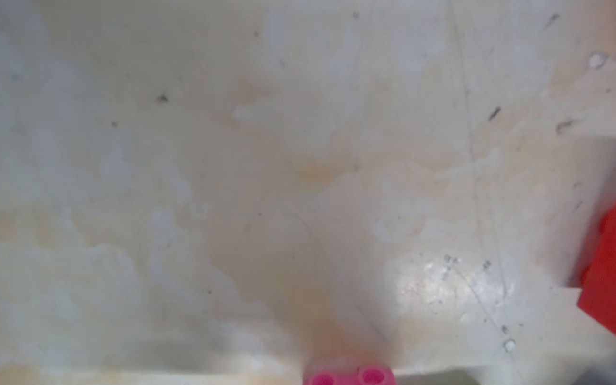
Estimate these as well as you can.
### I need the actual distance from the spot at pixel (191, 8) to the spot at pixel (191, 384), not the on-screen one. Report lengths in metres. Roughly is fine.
~0.10 m

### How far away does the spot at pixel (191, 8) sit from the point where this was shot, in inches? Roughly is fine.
Looks like 3 in.

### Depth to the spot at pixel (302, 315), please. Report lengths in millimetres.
I'd say 96 mm.

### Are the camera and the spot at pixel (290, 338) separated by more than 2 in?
Yes

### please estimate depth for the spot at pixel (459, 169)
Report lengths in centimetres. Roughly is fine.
9 cm.

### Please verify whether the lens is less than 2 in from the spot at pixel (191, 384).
No

